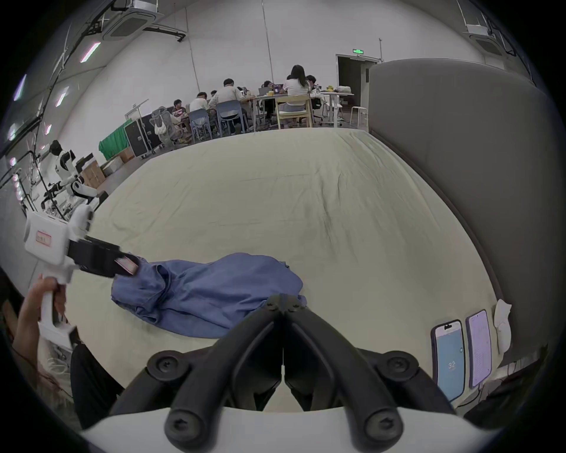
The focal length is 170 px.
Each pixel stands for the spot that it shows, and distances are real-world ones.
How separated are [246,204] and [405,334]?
48.5 centimetres

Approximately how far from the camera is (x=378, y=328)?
0.212 meters

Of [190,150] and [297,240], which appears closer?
[297,240]

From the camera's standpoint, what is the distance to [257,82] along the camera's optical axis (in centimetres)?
405.6

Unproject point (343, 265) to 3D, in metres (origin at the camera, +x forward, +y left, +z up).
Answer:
(0.307, -0.118, -0.075)

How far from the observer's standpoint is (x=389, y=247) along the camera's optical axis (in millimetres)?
322

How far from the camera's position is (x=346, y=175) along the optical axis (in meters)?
0.549

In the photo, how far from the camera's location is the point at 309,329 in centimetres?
7.8

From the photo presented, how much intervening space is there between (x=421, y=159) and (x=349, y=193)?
421 mm

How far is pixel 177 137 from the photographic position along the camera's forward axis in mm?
3026

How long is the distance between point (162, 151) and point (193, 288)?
539.5cm

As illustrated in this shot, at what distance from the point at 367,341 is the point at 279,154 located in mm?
744

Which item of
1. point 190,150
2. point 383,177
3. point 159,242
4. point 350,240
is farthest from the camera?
point 190,150

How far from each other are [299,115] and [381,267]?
9.173 ft

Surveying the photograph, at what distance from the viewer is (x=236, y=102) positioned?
2335 mm

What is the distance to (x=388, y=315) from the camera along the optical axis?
224mm

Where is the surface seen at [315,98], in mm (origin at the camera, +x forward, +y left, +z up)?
(3189, -780, 3034)

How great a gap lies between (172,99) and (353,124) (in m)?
6.297

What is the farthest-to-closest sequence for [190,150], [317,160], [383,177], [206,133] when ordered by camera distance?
[206,133], [190,150], [317,160], [383,177]

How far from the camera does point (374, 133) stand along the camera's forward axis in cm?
91.0

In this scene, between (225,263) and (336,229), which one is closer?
(225,263)

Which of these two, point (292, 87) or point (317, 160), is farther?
point (292, 87)

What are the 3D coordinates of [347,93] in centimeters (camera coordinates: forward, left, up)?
(208.7, -106.9, 222.0)
